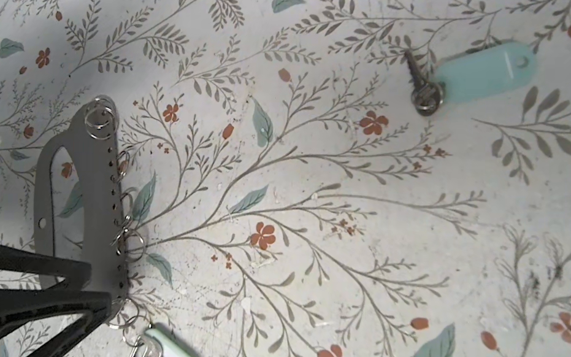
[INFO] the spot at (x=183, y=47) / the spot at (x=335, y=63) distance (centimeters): 11
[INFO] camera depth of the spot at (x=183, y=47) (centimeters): 29
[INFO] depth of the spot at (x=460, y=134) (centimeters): 23
